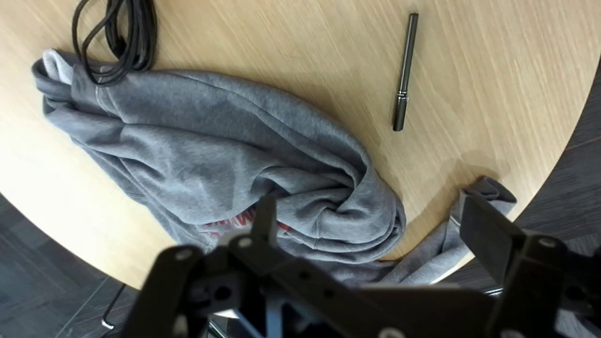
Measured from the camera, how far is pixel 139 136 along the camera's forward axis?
17.43 inches

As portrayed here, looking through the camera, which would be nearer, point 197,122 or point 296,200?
point 296,200

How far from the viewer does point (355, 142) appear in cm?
39.2

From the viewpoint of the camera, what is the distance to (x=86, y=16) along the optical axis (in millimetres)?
422

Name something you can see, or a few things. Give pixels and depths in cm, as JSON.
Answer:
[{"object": "pen", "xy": [406, 70], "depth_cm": 39.1}]

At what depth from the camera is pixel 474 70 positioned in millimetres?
386

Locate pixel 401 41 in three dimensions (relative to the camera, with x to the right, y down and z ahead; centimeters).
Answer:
(11.0, -14.4, 38.4)

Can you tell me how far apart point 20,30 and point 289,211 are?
0.42 meters

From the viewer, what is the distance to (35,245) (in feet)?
5.72

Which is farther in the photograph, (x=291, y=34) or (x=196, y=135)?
(x=196, y=135)

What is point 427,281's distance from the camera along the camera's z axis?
1.653 feet

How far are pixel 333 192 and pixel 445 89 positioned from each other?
17.8 cm

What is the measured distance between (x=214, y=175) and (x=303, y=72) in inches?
6.64

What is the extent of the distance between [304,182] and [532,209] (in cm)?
121.1

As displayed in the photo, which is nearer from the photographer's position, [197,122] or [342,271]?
[197,122]

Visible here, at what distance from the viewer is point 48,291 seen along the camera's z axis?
6.293 feet

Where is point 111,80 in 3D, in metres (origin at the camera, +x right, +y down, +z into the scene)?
(-0.228, -0.107, 0.412)

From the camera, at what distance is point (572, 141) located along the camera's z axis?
1130 millimetres
